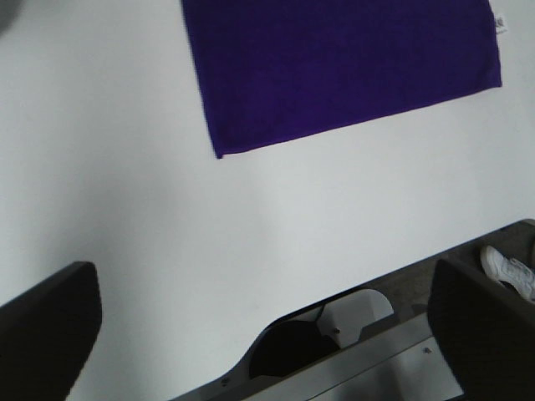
Left or right of the gripper: the towel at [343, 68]? Answer in a sentence.
=> To reach the towel, the hand has to go right.
Does the TCP fall short of the towel after 100 millimeters along its heading? Answer yes or no.
=> yes
